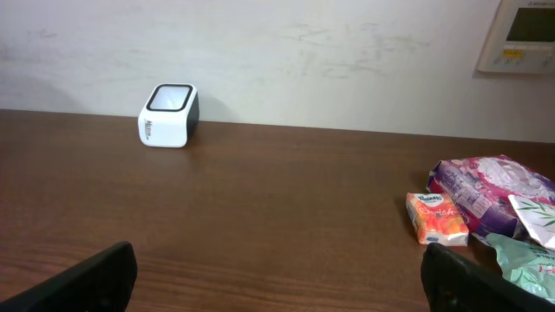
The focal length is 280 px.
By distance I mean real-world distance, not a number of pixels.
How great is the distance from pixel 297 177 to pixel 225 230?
156 millimetres

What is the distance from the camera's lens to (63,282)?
2.61 inches

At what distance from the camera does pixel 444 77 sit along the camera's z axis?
556 millimetres

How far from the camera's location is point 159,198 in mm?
399

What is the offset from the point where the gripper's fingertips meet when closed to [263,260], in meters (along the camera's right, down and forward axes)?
(-0.013, 0.080, 0.211)

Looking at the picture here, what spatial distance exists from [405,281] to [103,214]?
1.214 feet

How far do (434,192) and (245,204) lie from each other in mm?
272

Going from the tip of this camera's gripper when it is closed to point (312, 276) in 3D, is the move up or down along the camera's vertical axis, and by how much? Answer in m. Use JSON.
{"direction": "down", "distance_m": 0.091}

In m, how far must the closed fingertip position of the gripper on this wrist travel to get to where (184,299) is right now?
0.216

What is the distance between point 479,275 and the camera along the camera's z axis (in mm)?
69

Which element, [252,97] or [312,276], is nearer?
[312,276]

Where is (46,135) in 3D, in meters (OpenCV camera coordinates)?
(-0.463, -0.039, 0.564)

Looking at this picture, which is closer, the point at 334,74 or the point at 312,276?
the point at 312,276

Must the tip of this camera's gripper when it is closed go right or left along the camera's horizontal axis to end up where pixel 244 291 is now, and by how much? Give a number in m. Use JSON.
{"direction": "left", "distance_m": 0.030}

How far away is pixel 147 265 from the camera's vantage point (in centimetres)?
29.7

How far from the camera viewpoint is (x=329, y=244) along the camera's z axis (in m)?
0.328

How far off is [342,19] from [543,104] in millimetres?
443

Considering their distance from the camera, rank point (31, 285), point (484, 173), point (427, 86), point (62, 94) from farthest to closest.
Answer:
point (62, 94), point (427, 86), point (484, 173), point (31, 285)

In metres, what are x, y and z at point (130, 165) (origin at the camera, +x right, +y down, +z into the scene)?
(-0.242, 0.018, 0.469)

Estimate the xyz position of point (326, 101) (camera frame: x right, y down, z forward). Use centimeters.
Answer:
(11.0, -11.4, 60.3)

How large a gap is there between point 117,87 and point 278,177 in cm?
44.8

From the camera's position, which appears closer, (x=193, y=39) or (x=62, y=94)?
(x=193, y=39)

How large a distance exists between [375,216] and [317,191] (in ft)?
0.294

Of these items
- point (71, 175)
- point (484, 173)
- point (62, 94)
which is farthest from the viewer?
point (62, 94)

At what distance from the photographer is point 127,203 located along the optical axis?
386 mm

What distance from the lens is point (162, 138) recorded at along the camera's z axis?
20.46 inches

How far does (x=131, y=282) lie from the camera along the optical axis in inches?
3.68
